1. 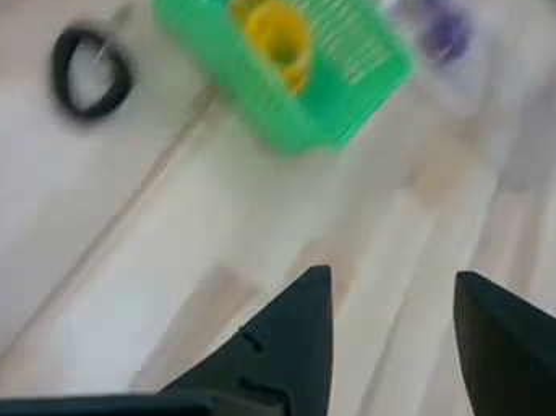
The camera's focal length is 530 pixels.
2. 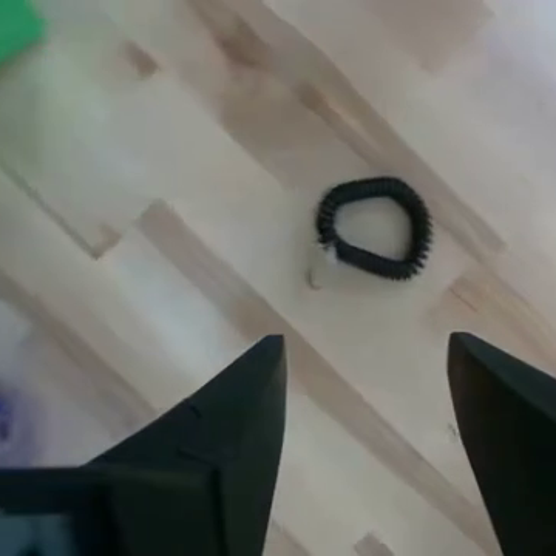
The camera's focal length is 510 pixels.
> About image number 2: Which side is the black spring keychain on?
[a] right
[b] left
[a]
